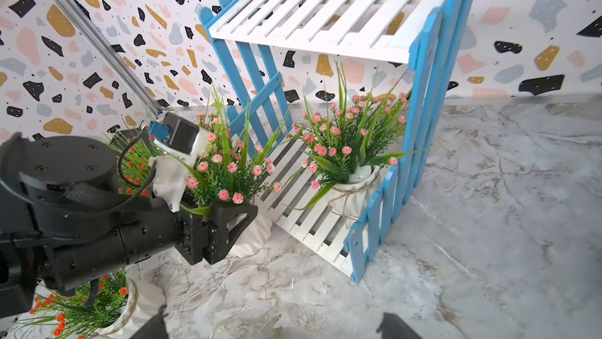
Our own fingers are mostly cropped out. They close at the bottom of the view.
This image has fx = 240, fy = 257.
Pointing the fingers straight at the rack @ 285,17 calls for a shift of 1.0 cm to the right and 13.4 cm up.
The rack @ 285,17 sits 28.1 cm from the camera.
